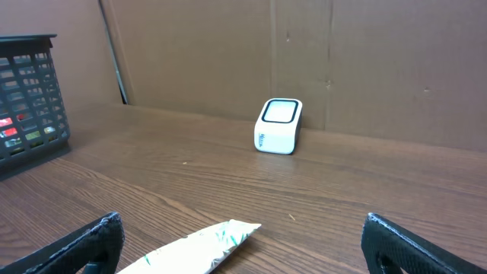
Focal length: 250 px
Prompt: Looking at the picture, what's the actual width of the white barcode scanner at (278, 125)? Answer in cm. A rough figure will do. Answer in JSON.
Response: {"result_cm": 9}

